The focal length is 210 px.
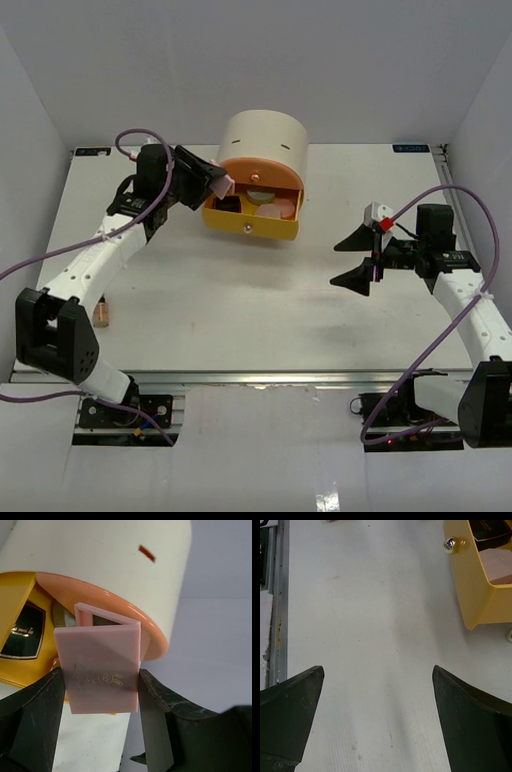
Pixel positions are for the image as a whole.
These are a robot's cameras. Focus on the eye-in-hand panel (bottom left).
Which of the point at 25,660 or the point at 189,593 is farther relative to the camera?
the point at 189,593

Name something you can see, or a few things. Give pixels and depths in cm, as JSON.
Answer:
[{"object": "flat pink case", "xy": [102, 669], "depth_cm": 13.7}, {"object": "black square compact", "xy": [23, 633], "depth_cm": 22.0}, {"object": "peach cap", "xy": [123, 606], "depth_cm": 17.4}]

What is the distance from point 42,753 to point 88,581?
4.82 inches

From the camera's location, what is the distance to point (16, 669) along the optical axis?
9.47 inches

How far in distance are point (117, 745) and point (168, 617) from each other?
24.79 inches

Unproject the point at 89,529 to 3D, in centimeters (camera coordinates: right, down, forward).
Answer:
(-3.1, -10.1, 17.7)

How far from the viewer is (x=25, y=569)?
6.61 inches

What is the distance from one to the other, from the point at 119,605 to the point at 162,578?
6.3cm

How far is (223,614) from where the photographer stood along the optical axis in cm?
78.1

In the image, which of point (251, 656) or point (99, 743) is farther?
point (251, 656)

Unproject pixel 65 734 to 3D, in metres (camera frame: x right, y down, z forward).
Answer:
(-0.143, 0.211, 0.477)

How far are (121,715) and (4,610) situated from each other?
0.62m

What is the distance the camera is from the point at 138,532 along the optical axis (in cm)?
19.0

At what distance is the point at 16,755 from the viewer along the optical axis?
68 millimetres

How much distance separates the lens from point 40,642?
24.3 centimetres

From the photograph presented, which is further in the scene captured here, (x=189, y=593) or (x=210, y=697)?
(x=189, y=593)

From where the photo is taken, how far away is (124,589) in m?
0.17

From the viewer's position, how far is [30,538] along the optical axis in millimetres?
181
